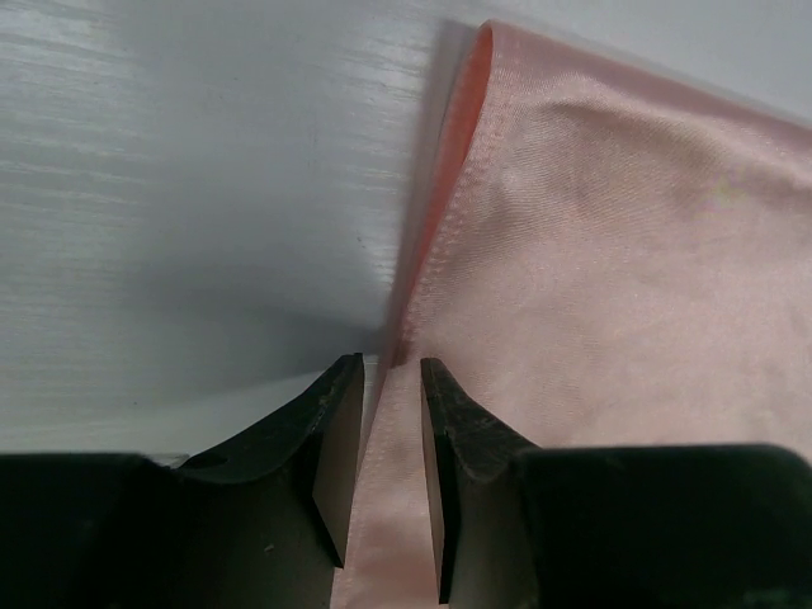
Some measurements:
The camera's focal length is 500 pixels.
If the jaws kept going straight ahead, would they pass within 30 mm of the cloth at [613, 291]?
no
